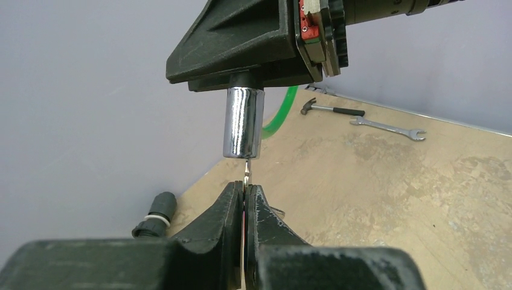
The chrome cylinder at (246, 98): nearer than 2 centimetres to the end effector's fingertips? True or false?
False.
